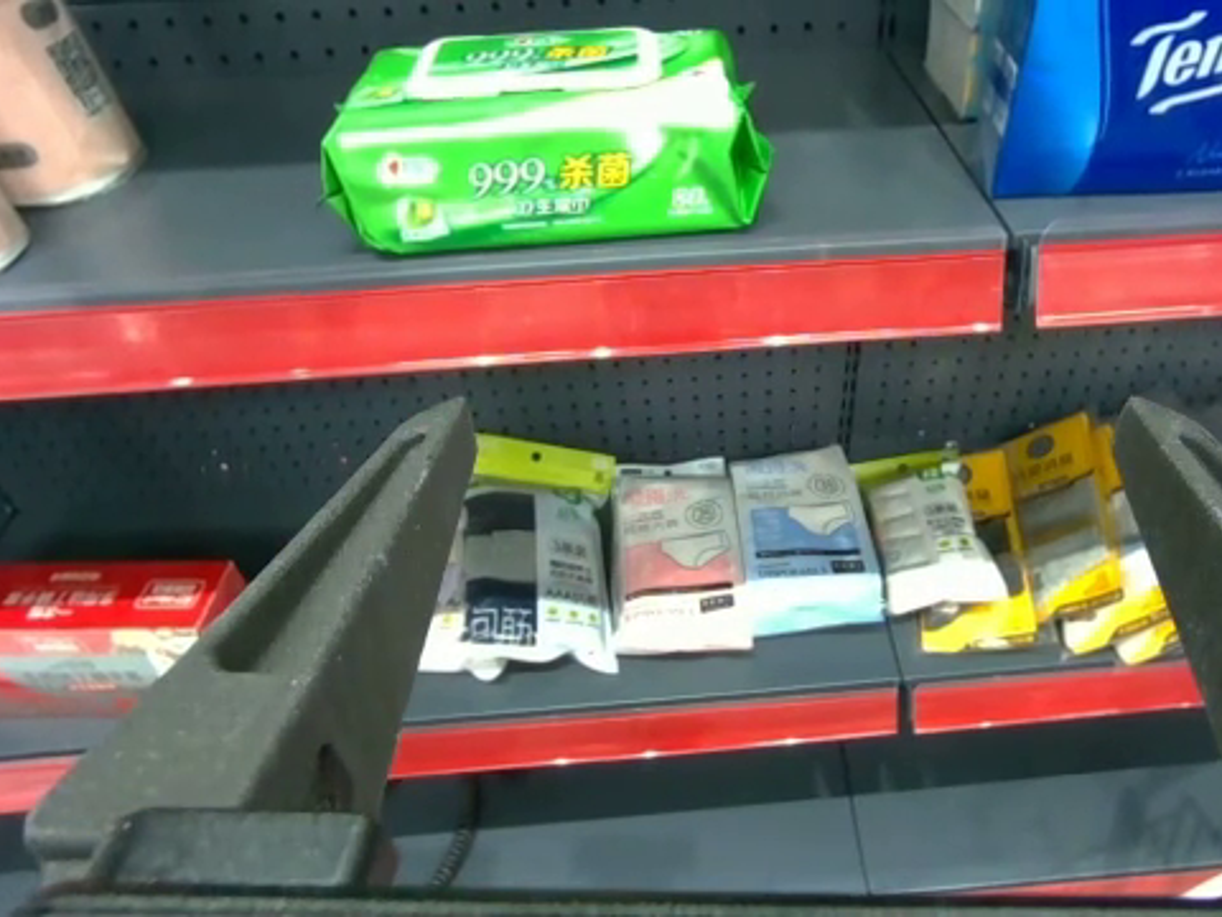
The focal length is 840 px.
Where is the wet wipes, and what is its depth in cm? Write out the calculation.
Position in the image: (553, 131)
Opposite edges: (323, 153), (754, 122)
Apparent span = √((754 − 323)² + (153 − 122)²) = 432 px
Actual span ≈ 18.8 cm
Distance from the camera = focal length × actual span / apparent span = 840 × 18.8 / 432 = 36.6 cm
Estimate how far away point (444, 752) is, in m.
0.693
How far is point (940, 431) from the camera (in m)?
0.858
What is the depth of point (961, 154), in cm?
46.8
